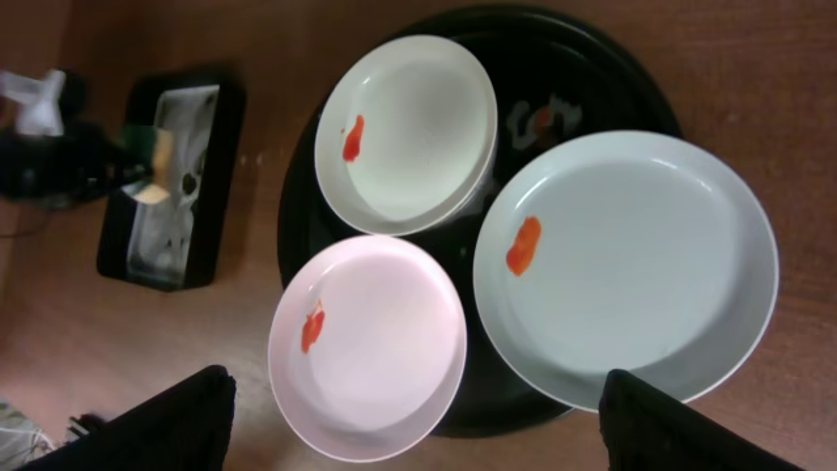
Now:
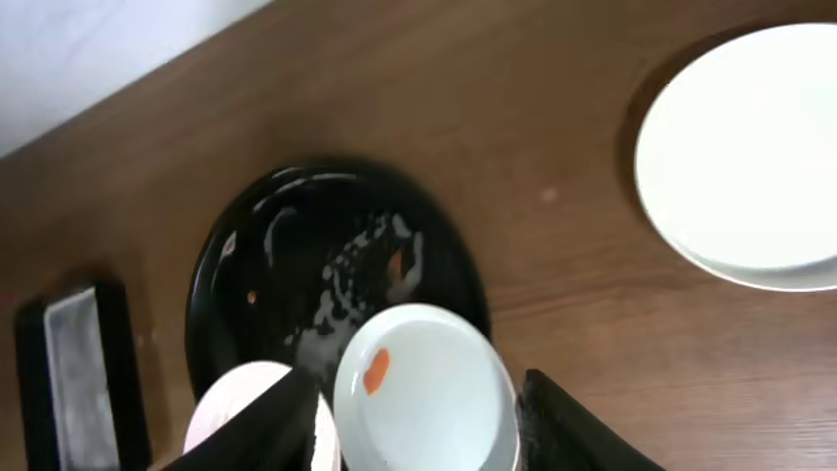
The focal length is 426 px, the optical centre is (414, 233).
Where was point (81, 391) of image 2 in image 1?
[171, 185]
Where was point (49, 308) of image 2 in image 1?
[167, 91]
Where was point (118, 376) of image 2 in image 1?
[212, 183]
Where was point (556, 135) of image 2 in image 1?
out of view
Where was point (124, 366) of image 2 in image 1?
[221, 177]
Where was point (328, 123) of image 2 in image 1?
out of view
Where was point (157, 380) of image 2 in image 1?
[247, 204]
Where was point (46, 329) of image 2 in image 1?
[159, 112]
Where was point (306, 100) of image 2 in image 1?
out of view
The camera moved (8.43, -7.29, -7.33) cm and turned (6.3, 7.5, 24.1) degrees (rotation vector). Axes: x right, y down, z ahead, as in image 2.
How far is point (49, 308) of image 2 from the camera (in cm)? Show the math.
In image 1: (167, 91)
Lens distortion: small
With the camera's turn undone = (167, 91) rotated by (-6.3, -7.5, -24.1) degrees = (61, 262)
Disparity in y = 262 - 308 = -46 px
Pixels from centre = 262 - 233 = 29 px
Depth = (focal length × move down - pixels from centre × move ahead) / disparity = (426 × (-7.29) - 29 × (-7.33)) / (-46) = (-3105.54 - (-212.57)) / (-46) = -2892.97 / (-46) = 62.9 cm
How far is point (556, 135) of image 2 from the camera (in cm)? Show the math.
In image 1: out of view, so can't triangulate
Depth ≈ 37.5 cm
